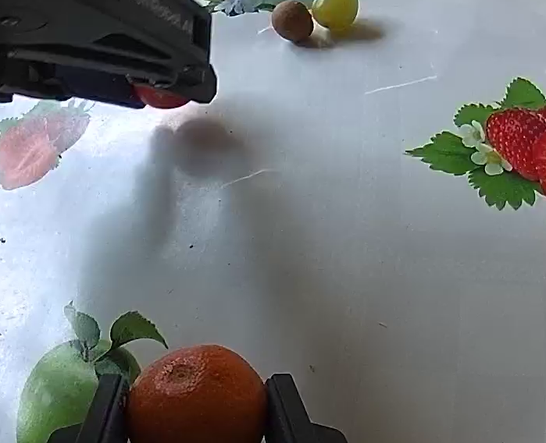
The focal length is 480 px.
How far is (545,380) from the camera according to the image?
127 mm

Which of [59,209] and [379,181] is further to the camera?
[59,209]

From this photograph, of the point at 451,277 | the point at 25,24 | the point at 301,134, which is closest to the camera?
the point at 25,24

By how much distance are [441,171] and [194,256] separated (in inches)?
3.96

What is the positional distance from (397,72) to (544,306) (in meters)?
0.127

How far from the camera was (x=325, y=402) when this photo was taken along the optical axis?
0.137 m

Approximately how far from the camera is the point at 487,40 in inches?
8.73

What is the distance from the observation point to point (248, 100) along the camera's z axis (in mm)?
223

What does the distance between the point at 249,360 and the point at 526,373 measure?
9.0 centimetres

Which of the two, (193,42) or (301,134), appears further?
(301,134)

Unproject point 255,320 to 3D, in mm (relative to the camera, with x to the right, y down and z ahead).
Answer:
(-6, 33, 157)

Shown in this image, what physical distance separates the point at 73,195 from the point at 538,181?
20.1 cm

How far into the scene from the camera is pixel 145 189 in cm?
20.2

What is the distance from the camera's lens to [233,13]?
267 mm

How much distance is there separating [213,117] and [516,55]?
0.515ft

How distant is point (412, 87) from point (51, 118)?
0.190 metres

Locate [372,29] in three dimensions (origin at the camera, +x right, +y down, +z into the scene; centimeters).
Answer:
(5.6, -10.2, 23.9)

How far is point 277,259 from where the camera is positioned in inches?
6.69

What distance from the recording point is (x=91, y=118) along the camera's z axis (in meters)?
0.238

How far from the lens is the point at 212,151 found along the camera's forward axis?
0.680ft

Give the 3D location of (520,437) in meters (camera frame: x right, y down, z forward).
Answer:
(0.076, 0.061, 0.119)

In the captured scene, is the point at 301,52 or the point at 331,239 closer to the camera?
the point at 331,239

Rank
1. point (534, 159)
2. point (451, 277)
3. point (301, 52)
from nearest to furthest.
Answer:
1. point (451, 277)
2. point (534, 159)
3. point (301, 52)
